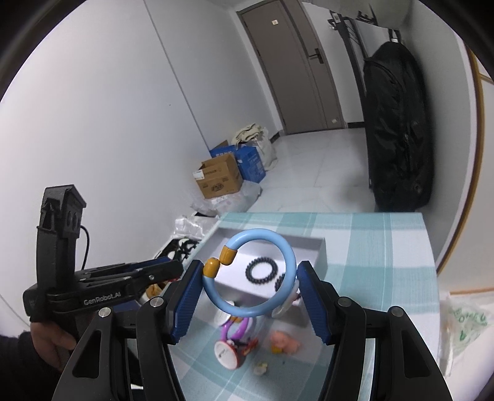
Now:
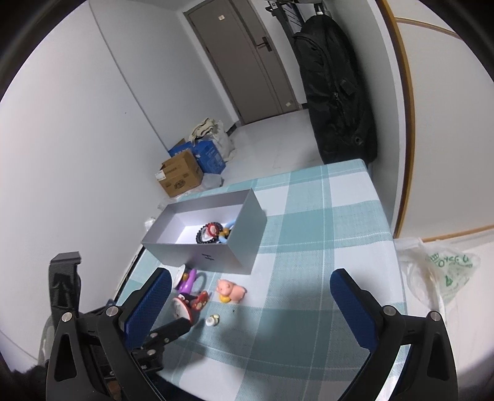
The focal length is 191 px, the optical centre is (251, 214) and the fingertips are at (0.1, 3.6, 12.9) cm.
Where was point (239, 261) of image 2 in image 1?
[302, 318]
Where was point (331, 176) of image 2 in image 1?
[393, 229]
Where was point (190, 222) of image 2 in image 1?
[240, 250]
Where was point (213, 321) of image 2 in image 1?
[261, 370]
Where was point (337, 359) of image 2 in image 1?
out of view
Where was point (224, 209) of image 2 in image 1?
[288, 250]
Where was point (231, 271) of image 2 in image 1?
[285, 320]
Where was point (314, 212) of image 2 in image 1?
[376, 269]
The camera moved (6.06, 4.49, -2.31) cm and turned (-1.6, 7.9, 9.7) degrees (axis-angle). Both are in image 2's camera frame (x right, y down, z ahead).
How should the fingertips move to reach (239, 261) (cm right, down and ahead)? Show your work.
In image 1: (302, 318)
Lens distortion: too large to triangulate
Depth ~ 21.0 cm
Right of the camera ~ -1.4 cm
Down from the camera ~ 5.3 cm
Offset = (right, down, depth) - fingertips = (-1.4, 5.3, 21.0) - (0.1, 3.6, 12.9) = (-1.5, 1.7, 8.1) cm
Is that point where the fingertips would close? no
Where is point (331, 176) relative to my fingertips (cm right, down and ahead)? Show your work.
In image 1: (393, 229)
Lens distortion: large, but it has little effect on this depth
Corrected for the turn = (393, 229) rotated by (1.6, -7.9, -9.7) degrees = (356, 203)
Disparity in y = 203 - 176 = 27 px
Pixels from centre = 203 - 214 = -11 px
Depth = (focal length * move down - pixels from centre * move ahead) / disparity = (191 * 4.49 - (-11) * (-2.31)) / 27 = (857.59 - 25.41) / 27 = 832.18 / 27 = 30.8 cm
Right of the camera ~ 13.9 cm
Down from the camera ~ -6.6 cm
Offset = (right, down, depth) - fingertips = (13.9, -6.6, 30.8) - (0.1, 3.6, 12.9) = (13.8, -10.2, 17.9) cm
Is that point where the fingertips would close? no
